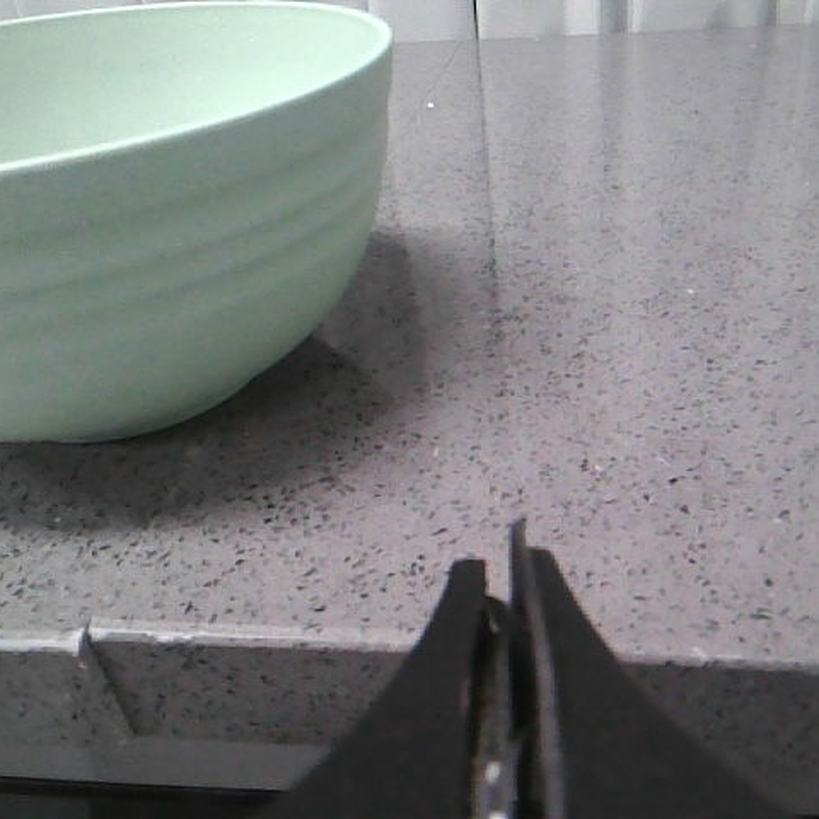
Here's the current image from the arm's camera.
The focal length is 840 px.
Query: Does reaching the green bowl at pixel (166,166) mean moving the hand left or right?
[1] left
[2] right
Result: 1
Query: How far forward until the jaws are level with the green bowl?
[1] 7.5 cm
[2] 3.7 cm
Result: 1
